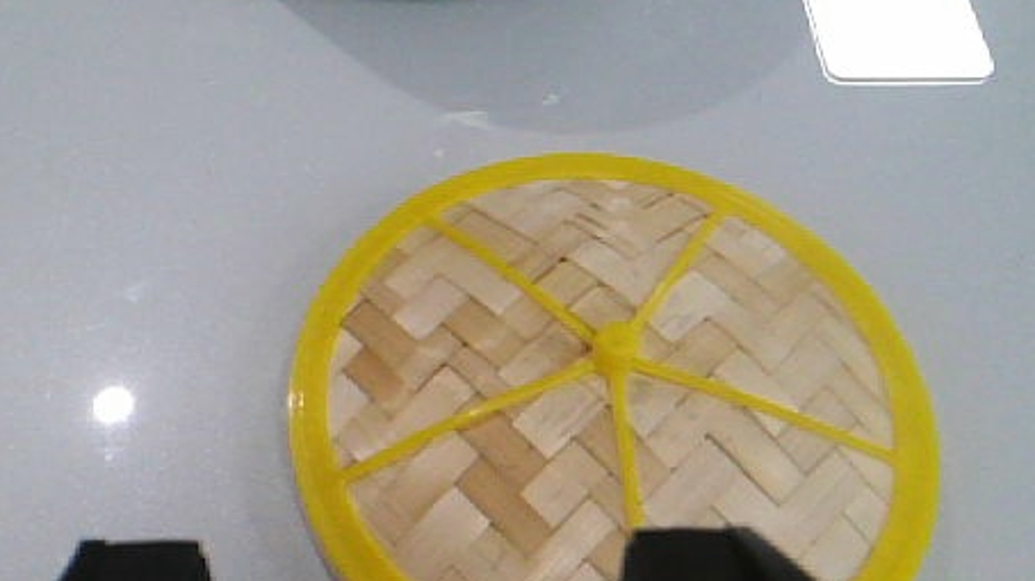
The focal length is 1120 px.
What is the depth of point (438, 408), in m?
0.374
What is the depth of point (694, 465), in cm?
35.7
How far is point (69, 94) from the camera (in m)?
0.500
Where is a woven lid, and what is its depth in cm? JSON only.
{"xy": [575, 349], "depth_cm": 37.7}
